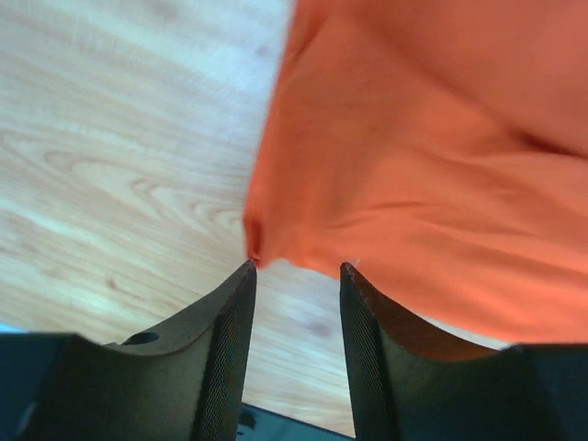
**Question:** Tell me the distance from the camera to the orange cloth at [424, 153]. Tell me briefly.
**Answer:** Estimated at 14.7 cm.

**Question:** sideways move needed to align with the orange cloth at [424, 153]? Tell me briefly.
**Answer:** Just about 5.2 cm right.

